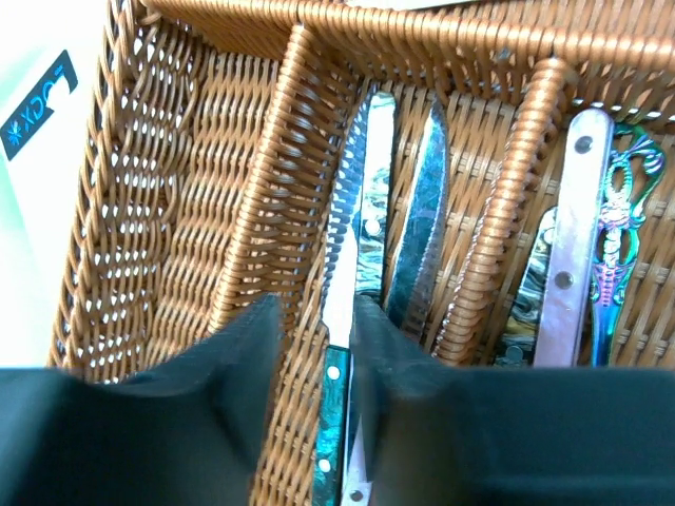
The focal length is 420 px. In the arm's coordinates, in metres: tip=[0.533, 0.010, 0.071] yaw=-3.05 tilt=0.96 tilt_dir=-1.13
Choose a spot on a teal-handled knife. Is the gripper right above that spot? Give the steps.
Teal-handled knife: at (345, 205)
Spot straight below the gripper: (357, 294)
Gap right in the image: about -0.006 m
Gap up in the image: about 0.040 m
Image right, in the arm's axes = (cos(yaw), sin(yaw)) = (cos(-3.05), sin(-3.05)) = (-0.996, -0.091)
Image up, in the arm's axes = (-sin(yaw), cos(yaw)) = (0.091, -0.996)
Move = gap right * image right + gap up * image up = -0.006 * (-0.996, -0.091) + 0.040 * (0.091, -0.996) = (0.010, -0.039) m
Goal = tip + move = (0.533, 0.010) + (0.010, -0.039) = (0.543, -0.029) m
Length of the move = sqrt(0.010^2 + (-0.039)^2) = 0.040 m
Lined up (within 0.02 m)? 0.040 >= 0.02, so no
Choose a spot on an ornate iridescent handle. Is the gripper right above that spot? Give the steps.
Ornate iridescent handle: at (622, 216)
Spot straight below the gripper: (357, 294)
Gap right in the image: about 0.099 m
Gap up in the image: about 0.030 m
Image right, in the arm's axes = (cos(yaw), sin(yaw)) = (cos(-3.05), sin(-3.05)) = (-0.996, -0.091)
Image up, in the arm's axes = (-sin(yaw), cos(yaw)) = (0.091, -0.996)
Move = gap right * image right + gap up * image up = 0.099 * (-0.996, -0.091) + 0.030 * (0.091, -0.996) = (-0.096, -0.039) m
Goal = tip + move = (0.533, 0.010) + (-0.096, -0.039) = (0.437, -0.029) m
Length of the move = sqrt((-0.096)^2 + (-0.039)^2) = 0.104 m
Lined up (within 0.02 m)? 0.104 >= 0.02, so no
